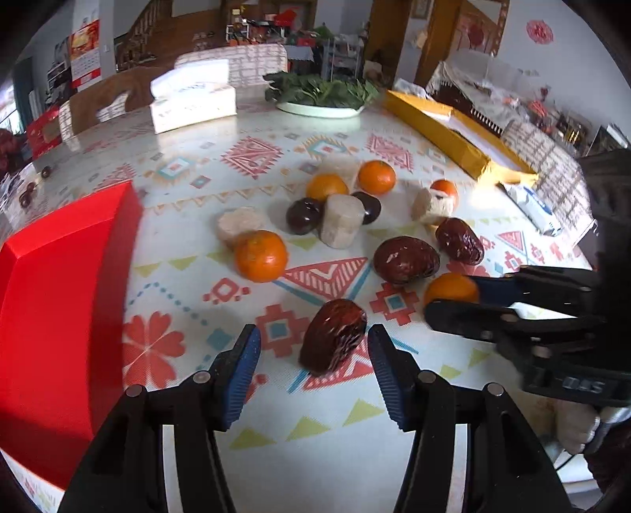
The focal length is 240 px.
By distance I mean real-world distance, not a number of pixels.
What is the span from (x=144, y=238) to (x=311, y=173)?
175mm

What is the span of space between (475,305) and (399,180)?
0.192 metres

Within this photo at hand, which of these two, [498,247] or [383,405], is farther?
[498,247]

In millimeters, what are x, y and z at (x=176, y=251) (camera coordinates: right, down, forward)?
(-106, -11, 165)

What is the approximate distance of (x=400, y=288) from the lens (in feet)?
0.545

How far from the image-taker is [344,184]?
18.9cm

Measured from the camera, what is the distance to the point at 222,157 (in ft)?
0.820

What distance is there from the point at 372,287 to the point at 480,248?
0.106 metres

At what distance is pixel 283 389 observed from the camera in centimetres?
11.8

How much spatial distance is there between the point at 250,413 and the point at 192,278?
0.319 feet

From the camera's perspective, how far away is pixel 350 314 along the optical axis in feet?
0.392

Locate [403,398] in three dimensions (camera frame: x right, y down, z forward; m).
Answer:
(0.030, 0.045, 0.069)

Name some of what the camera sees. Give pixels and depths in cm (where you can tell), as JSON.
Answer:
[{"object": "red date", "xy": [333, 341], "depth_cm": 11.3}, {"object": "tissue box", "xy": [193, 99], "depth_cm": 27.7}, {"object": "red tray", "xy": [59, 316]}, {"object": "patterned table", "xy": [316, 434], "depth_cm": 10.5}, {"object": "yellow box", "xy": [446, 130], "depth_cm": 31.4}]

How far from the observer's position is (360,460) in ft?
0.318

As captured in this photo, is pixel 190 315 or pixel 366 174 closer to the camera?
pixel 190 315

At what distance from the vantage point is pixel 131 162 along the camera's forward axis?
0.242 m

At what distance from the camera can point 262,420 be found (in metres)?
0.107

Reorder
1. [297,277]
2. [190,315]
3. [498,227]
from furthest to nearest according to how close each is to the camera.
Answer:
[498,227] > [297,277] > [190,315]
